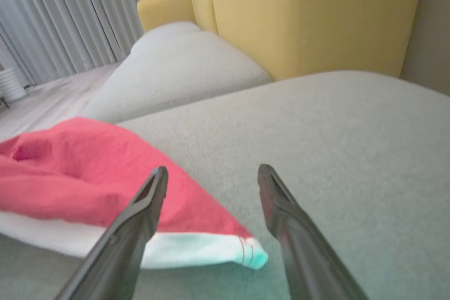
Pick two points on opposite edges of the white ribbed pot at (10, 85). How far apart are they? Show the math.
Real size: about 33.3 cm
Edges: (3, 71), (17, 98)
Size in the image = sqrt((17 - 3)^2 + (98 - 71)^2) = 30 px
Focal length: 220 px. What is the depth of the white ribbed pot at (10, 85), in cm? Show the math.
Distance from the camera = focal length * real size / size in the image = 220 * 33.3 / 30 = 244.2 cm
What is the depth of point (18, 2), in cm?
279.5
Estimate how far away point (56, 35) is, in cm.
306.1
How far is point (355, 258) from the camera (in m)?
0.14
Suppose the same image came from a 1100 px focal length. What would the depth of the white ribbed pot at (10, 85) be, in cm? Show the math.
Distance from the camera = focal length * real size / size in the image = 1100 * 33.3 / 30 = 1221.0 cm
